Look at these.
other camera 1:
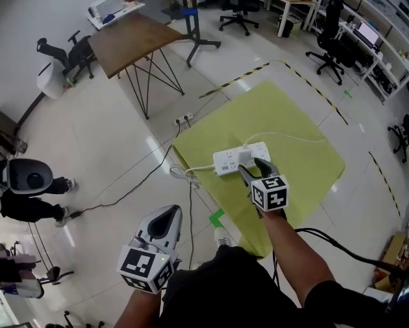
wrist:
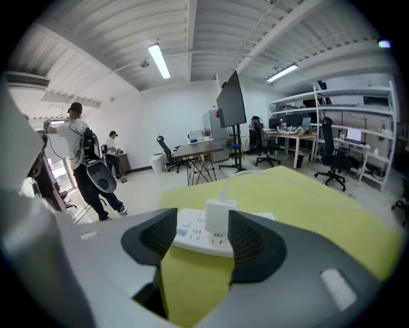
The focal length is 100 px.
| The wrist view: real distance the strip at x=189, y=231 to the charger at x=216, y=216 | 0.07 meters |
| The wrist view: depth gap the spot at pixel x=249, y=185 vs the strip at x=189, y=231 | 0.17 meters |
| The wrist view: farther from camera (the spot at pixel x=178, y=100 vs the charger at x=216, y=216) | the spot at pixel x=178, y=100 |
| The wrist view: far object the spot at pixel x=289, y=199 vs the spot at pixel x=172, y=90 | the spot at pixel x=172, y=90 |
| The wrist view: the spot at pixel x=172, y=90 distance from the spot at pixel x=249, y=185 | 3.49 meters |
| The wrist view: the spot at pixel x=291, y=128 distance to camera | 2.01 meters |
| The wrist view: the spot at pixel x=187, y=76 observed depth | 2.26 meters |
